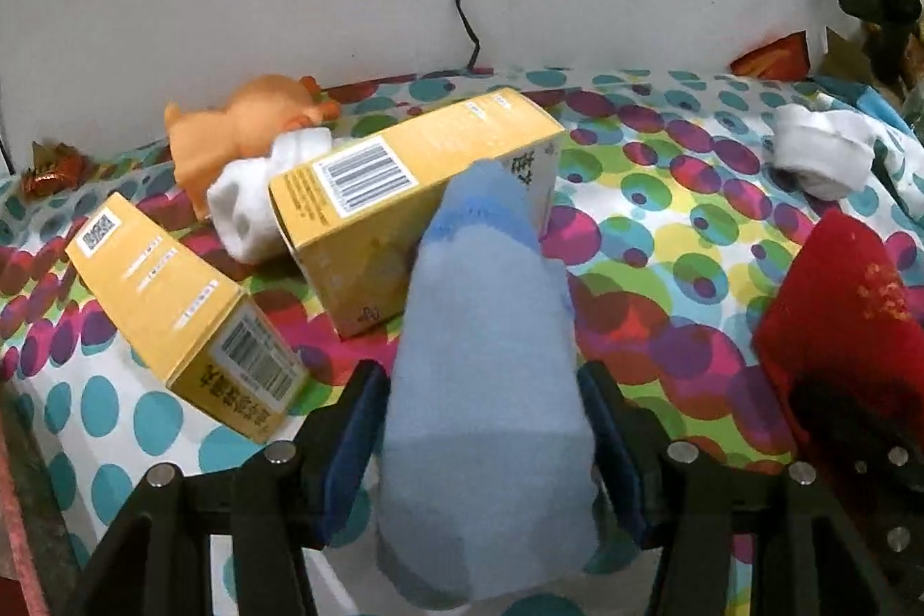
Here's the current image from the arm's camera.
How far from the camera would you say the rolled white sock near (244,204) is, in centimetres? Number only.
12.4
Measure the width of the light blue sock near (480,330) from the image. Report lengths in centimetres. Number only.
4.0
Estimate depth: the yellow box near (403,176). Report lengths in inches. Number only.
4.4
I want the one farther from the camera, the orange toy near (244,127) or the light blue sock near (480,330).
orange toy
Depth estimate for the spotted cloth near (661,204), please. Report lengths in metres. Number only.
0.177
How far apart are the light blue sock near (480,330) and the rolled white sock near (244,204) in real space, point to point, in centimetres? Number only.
9.3
